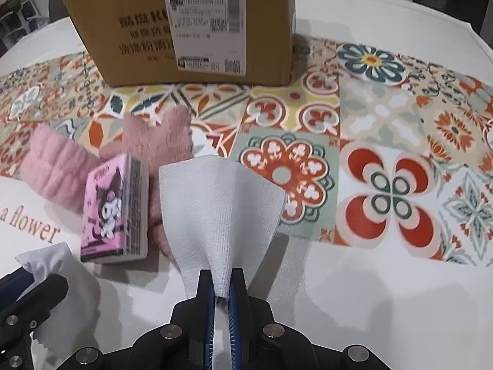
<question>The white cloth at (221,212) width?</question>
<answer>60 mm</answer>
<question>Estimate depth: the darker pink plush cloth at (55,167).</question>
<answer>186 mm</answer>
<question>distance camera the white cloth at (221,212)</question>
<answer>121 mm</answer>
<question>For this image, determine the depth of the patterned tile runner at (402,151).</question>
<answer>201 mm</answer>
